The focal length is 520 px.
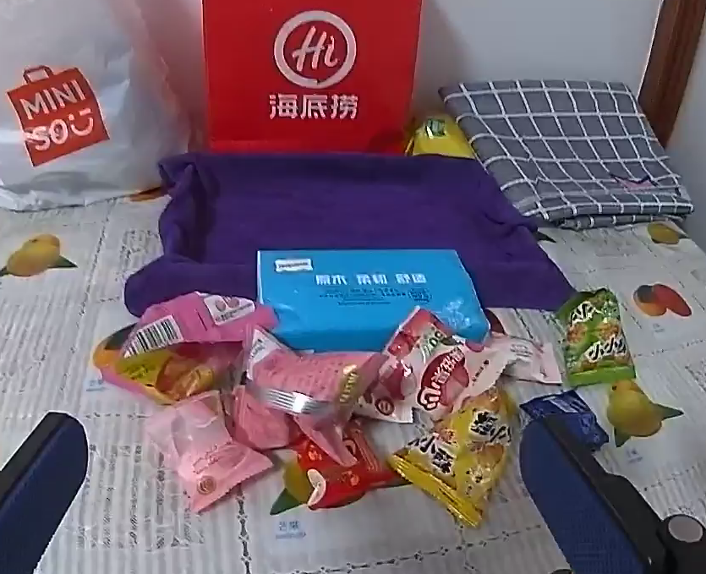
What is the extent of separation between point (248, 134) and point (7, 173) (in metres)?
0.268

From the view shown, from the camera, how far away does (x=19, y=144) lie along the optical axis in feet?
1.426

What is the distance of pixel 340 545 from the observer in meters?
0.266

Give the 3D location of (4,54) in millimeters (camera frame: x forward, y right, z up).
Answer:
(368, -319, 216)

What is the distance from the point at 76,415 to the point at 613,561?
0.334 meters

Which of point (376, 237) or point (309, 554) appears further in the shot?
point (376, 237)

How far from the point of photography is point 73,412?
0.311 metres

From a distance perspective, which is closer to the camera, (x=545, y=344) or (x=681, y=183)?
(x=545, y=344)

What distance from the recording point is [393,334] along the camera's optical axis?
1.100 feet

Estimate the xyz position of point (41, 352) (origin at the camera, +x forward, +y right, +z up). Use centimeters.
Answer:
(34.5, -23.6, -5.3)

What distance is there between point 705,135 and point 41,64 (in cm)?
89.3

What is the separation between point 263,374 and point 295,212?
0.900 feet

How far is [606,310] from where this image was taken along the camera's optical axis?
1.249ft

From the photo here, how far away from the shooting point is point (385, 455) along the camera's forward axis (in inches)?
12.65

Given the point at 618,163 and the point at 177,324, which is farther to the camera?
the point at 618,163

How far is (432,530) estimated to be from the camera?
27.8 cm

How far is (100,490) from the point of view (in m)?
0.271

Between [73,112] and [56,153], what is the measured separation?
0.151 feet

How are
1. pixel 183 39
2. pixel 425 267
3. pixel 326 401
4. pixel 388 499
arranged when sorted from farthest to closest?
pixel 183 39 → pixel 425 267 → pixel 388 499 → pixel 326 401

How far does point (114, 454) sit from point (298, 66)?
404 mm

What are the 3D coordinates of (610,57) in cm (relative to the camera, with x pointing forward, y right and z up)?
(67.9, 40.7, 34.8)

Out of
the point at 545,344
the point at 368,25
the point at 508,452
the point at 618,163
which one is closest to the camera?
the point at 508,452

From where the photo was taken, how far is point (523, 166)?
57.3 centimetres
